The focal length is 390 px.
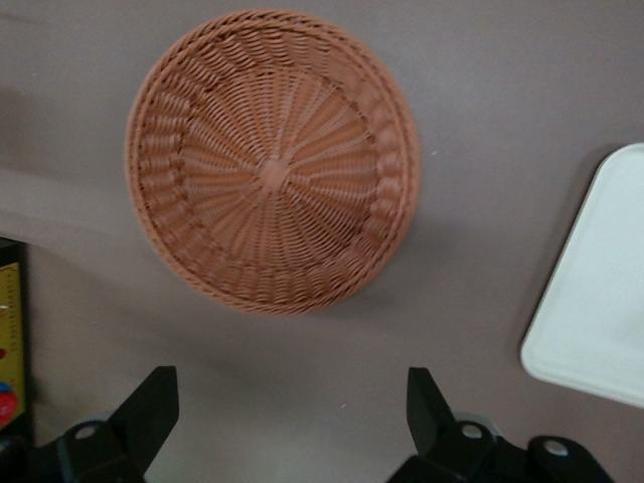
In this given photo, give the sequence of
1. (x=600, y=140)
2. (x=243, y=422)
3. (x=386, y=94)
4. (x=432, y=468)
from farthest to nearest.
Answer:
(x=243, y=422) → (x=600, y=140) → (x=386, y=94) → (x=432, y=468)

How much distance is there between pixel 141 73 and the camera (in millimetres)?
424

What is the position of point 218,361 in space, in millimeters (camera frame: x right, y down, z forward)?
(-138, 150, 507)

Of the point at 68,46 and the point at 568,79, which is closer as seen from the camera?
the point at 568,79

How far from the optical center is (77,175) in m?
0.47

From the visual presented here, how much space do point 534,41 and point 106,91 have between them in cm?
44.8

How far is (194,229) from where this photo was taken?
44.2 centimetres

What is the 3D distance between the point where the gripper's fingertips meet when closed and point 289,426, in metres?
0.40

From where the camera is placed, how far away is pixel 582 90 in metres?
0.37

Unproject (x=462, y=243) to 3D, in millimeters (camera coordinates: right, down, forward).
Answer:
(149, -4, 422)

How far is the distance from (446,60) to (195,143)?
0.27 meters

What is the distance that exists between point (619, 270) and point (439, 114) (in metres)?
0.25

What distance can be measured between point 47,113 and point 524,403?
2.151 feet

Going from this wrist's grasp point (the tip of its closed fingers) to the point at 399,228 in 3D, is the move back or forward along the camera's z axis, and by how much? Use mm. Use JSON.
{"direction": "forward", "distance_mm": 210}

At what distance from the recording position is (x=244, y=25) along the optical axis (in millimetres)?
349

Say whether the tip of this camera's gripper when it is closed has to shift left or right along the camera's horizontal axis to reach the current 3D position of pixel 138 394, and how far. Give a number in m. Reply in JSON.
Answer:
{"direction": "left", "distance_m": 0.047}

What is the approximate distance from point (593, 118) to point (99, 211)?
1.805ft

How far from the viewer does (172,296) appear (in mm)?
491

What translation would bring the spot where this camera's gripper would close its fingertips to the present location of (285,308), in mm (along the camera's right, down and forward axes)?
(-29, 12, 243)

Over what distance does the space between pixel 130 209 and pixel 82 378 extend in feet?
0.87

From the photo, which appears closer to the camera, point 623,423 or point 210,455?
point 623,423

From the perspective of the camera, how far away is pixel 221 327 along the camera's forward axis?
1.617 ft

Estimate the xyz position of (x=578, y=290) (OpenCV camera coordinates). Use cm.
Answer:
(27.2, 4.7, 41.7)

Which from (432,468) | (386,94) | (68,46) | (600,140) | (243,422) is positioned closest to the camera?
(432,468)

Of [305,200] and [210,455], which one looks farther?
[210,455]

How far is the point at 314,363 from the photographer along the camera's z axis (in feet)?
1.60

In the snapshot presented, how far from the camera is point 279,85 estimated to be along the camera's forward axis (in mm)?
398
